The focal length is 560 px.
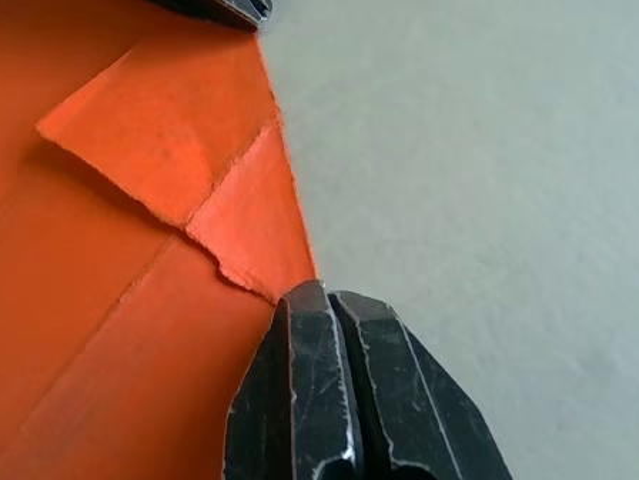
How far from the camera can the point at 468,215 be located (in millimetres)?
119

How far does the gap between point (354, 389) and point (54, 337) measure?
0.204 ft

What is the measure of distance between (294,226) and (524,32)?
3.12 inches

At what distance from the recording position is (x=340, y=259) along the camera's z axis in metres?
0.114

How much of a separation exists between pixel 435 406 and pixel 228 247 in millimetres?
55

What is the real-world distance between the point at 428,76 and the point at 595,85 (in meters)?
0.040

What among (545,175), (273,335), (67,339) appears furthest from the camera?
(545,175)

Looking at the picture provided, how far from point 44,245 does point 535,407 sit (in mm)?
98

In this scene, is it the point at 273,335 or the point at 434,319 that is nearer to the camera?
the point at 273,335

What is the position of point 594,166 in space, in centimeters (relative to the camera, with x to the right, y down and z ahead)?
(6.1, -1.6, 12.6)

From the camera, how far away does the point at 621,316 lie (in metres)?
0.109

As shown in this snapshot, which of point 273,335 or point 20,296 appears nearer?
point 273,335

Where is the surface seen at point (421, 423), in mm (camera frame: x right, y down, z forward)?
(12, 21, 65)

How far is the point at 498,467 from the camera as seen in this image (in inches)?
2.46

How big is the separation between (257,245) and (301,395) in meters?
0.048

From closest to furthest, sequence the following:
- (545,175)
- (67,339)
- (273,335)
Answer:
(273,335), (67,339), (545,175)

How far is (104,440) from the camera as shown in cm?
9.4

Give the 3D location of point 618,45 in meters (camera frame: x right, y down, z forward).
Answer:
(0.074, -0.049, 0.141)

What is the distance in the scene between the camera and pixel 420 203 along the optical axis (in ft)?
0.394

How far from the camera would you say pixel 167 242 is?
0.108 metres

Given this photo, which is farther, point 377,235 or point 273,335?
point 377,235

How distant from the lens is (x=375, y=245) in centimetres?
11.6

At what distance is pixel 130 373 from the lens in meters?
0.099
